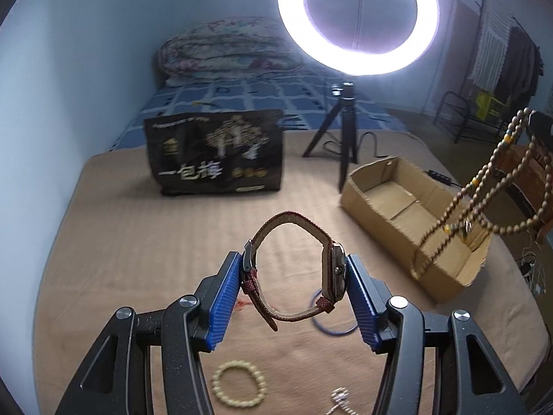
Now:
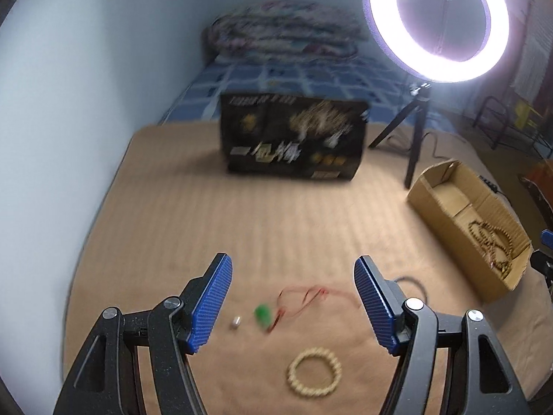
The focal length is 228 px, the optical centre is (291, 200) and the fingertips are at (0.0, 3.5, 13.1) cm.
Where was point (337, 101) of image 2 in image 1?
[248, 113]
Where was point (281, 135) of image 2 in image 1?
[202, 153]
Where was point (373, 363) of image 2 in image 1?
[300, 376]
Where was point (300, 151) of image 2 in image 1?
[222, 167]
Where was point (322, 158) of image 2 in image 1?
[244, 172]
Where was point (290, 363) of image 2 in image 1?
[213, 374]
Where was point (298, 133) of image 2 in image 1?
[217, 150]
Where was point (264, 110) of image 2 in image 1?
[183, 130]
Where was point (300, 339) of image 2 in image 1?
[222, 351]
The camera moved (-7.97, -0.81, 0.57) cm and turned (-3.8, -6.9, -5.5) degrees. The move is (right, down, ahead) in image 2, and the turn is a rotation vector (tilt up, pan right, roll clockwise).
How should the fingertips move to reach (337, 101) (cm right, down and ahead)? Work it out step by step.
In image 1: (248, 113)
Lens distortion: too large to triangulate
Estimated depth ≈ 30.9 cm
Right of the camera ≈ 6.7 cm
Down from the camera ≈ -14.5 cm
Offset = (right, down, depth) - fingertips = (6.7, -14.5, 30.9) - (0.0, 3.5, 13.1) = (6.7, -18.0, 17.8) cm
Between the fingers? no
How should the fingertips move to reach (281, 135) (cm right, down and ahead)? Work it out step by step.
In image 1: (202, 153)
Lens distortion: too large to triangulate
Estimated depth ≈ 34.9 cm
Right of the camera ≈ -1.6 cm
Down from the camera ≈ -10.1 cm
Offset = (right, down, depth) - fingertips = (-1.6, -10.1, 34.9) - (0.0, 3.5, 13.1) = (-1.6, -13.6, 21.8) cm
Between the fingers? no
